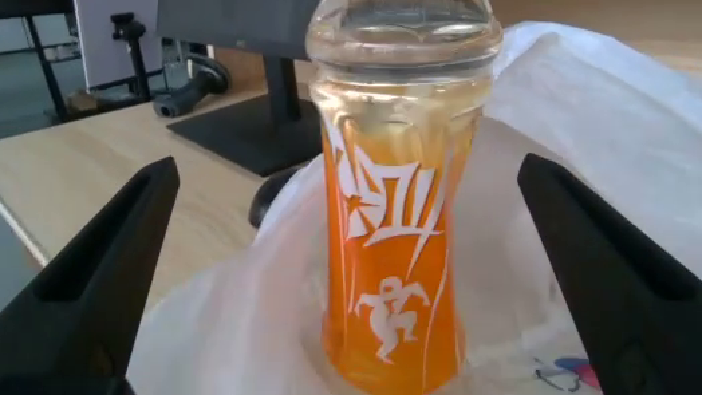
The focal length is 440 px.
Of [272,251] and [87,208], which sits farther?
[87,208]

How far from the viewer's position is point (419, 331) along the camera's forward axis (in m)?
0.18

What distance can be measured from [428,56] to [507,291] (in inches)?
7.46

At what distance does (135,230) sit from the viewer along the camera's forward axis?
0.09 metres

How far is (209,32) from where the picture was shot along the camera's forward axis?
0.55m

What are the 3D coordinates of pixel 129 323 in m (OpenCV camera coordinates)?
(-0.044, 0.025, 0.084)

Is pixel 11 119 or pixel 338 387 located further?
pixel 11 119

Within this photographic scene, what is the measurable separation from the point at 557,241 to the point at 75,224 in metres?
0.40

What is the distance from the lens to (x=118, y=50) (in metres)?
0.93

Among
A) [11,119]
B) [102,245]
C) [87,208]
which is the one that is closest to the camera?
[102,245]

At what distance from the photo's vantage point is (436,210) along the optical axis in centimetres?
15.4

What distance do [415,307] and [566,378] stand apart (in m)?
0.10

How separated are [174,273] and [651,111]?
305 millimetres

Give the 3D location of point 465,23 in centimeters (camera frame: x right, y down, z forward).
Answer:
(3.2, -4.9, 12.6)

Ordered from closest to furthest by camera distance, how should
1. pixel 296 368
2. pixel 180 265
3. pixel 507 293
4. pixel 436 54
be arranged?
pixel 436 54 → pixel 296 368 → pixel 507 293 → pixel 180 265

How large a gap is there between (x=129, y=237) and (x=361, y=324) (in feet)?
0.39

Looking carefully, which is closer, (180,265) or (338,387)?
(338,387)

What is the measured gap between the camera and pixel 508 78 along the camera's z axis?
10.02 inches

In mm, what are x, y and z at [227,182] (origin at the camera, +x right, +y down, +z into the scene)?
(-127, -14, 442)

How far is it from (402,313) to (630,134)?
144 millimetres

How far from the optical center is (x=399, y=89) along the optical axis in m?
0.13

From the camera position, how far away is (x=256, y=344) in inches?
7.22

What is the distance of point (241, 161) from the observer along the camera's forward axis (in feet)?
1.53
